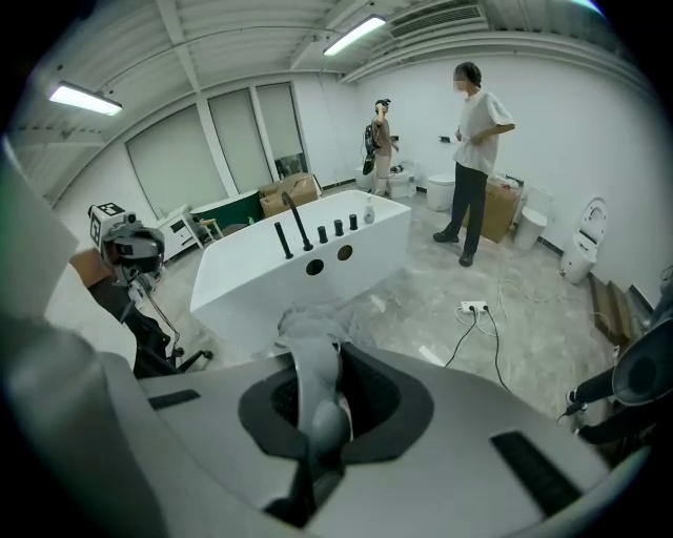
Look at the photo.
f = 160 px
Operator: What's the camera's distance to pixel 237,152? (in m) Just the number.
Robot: 2.43
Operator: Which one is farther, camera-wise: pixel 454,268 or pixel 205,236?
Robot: pixel 205,236
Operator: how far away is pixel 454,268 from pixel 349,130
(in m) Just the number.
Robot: 3.84
